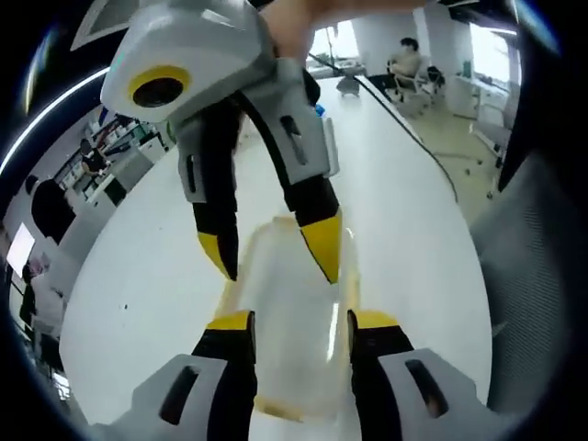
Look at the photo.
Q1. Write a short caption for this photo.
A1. Yellow-tipped grippers over a white table

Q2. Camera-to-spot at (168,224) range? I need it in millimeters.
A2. about 382mm

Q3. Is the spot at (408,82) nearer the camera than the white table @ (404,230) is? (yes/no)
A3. no

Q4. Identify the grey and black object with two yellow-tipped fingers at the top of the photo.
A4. It is a gripper, with a hand visible behind it.

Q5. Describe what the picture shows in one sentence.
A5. A fisheye view from a gripper shows another hand-held gripper with yellow tips above a shallow translucent container on a white table, with people sitting in an office in the background.

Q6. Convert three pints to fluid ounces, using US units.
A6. Three US pints is 48 US fluid ounces.

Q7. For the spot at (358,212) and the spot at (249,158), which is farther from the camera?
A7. the spot at (249,158)

